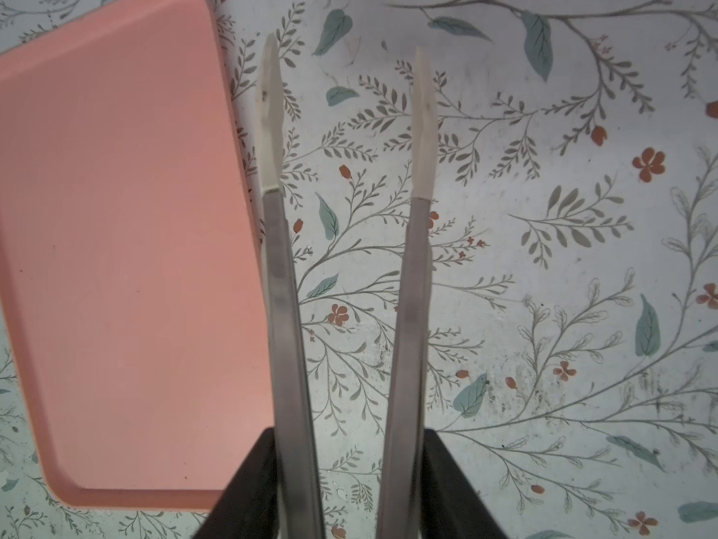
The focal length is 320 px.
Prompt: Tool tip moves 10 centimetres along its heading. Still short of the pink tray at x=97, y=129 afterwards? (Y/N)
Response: Y

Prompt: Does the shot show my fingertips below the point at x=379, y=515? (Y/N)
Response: N

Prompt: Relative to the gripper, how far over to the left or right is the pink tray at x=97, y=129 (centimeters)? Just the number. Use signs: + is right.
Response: -20.6

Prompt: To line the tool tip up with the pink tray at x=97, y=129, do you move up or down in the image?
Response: up

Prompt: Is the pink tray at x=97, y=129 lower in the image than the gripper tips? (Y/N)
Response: N

